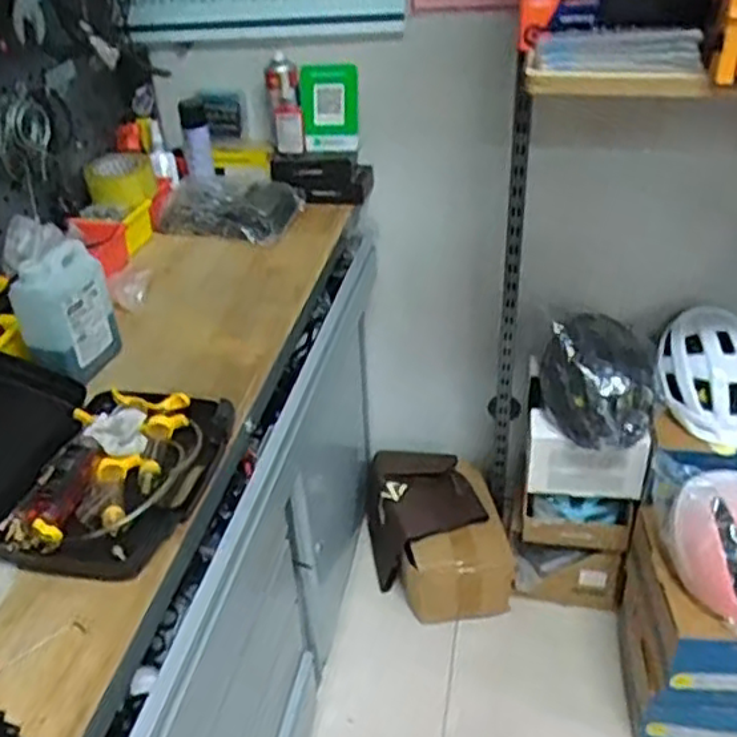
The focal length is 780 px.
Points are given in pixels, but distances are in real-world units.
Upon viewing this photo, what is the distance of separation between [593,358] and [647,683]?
62.4 cm

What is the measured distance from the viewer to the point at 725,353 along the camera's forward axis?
4.794 ft

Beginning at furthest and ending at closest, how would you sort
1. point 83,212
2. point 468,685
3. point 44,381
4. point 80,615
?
point 468,685
point 83,212
point 44,381
point 80,615

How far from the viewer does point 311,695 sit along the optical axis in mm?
1483

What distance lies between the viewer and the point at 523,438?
175.3 cm

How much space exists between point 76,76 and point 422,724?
1.355 metres

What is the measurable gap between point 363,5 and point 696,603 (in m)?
1.167

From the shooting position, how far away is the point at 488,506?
1860 mm

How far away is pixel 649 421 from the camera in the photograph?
146.7cm

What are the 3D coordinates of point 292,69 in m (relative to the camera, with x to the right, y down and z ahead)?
(-0.140, -0.546, 1.428)

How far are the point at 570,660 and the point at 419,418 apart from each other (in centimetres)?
63.3

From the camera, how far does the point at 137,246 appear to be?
1321 mm

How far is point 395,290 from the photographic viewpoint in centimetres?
168.0

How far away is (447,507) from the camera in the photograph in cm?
177.1

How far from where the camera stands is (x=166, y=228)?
1.388 m

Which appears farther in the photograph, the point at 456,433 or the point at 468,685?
the point at 456,433

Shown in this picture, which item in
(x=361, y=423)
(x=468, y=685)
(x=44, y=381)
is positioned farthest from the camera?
(x=361, y=423)

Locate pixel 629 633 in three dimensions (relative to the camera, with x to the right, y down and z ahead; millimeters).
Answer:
(547, 556, 1635)

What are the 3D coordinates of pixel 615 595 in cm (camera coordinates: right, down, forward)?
(54.2, 49.8, 171.5)

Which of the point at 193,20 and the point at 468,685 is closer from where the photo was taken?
the point at 193,20

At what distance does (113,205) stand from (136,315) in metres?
0.240

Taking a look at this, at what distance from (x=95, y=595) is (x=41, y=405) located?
308 mm

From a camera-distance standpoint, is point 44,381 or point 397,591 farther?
point 397,591
